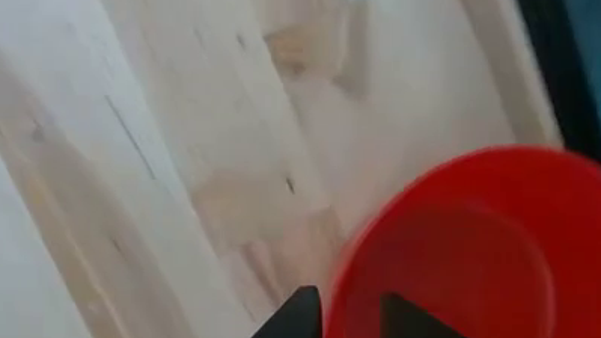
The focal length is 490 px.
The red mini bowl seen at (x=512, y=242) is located 10.2 cm from the end effector's fingertips.
